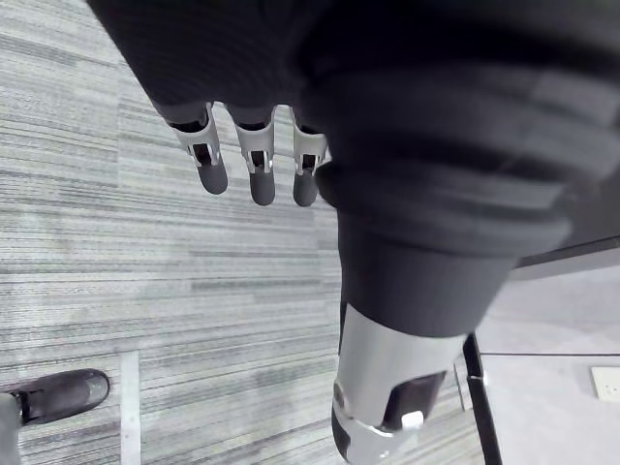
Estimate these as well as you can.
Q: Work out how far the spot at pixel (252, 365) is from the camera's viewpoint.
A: The spot at pixel (252, 365) sits about 62.5 cm away.
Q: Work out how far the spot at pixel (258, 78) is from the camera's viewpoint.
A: The spot at pixel (258, 78) sits about 7.4 cm away.
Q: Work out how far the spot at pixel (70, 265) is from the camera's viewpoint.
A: The spot at pixel (70, 265) sits about 51.2 cm away.
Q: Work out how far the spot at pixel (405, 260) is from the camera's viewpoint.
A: The spot at pixel (405, 260) sits about 5.8 cm away.
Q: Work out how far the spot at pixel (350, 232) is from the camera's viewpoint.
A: The spot at pixel (350, 232) sits about 6.3 cm away.
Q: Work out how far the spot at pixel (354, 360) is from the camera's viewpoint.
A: The spot at pixel (354, 360) sits about 7.5 cm away.
